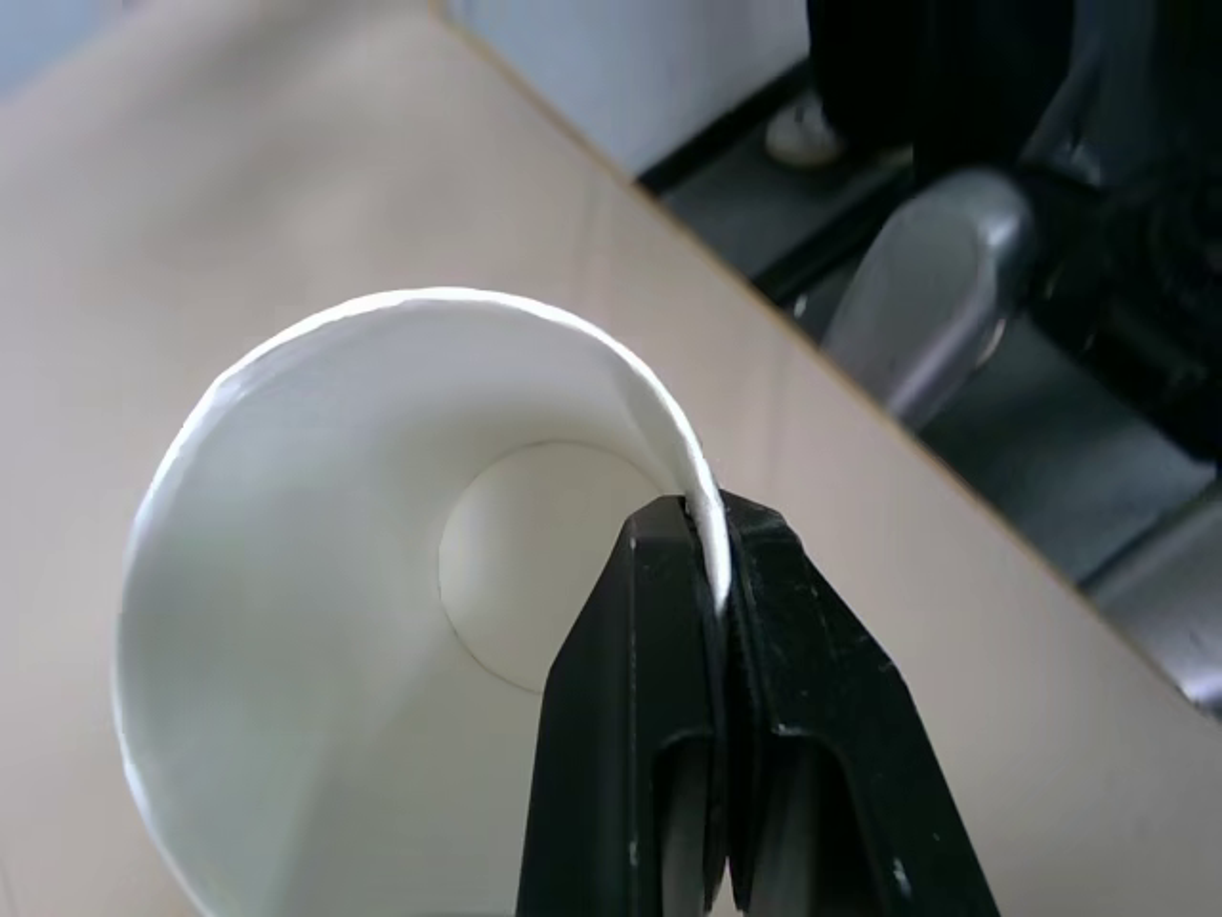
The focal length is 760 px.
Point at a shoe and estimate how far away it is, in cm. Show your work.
Location: (799, 138)
Opposite edges: (784, 110), (816, 166)
Apparent span = √((816 - 784)² + (166 - 110)²) = 64 px
Actual span ≈ 8.7 cm
Depth = focal length · actual span / apparent span = 760 · 8.7 / 64 = 103.3 cm
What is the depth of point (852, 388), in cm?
29.4
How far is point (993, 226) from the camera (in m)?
0.369
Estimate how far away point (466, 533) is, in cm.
14.9
